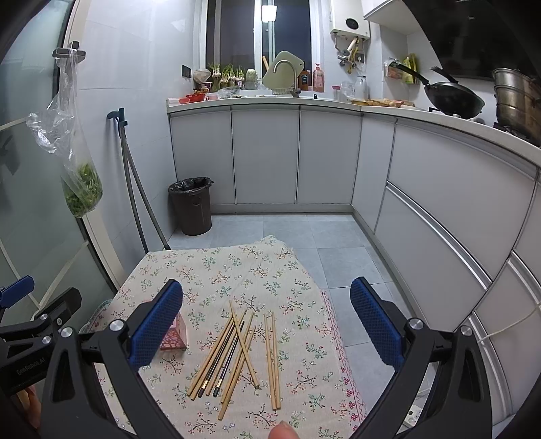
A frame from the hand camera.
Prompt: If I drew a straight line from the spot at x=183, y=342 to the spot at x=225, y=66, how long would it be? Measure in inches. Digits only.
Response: 77.5

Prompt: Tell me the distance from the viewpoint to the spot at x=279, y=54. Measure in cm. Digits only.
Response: 114.5

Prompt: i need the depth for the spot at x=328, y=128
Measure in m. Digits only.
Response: 1.142

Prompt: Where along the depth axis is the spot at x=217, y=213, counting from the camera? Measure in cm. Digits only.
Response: 145.5

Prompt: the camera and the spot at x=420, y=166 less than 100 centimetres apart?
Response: yep

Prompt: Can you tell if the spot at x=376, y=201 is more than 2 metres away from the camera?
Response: nope

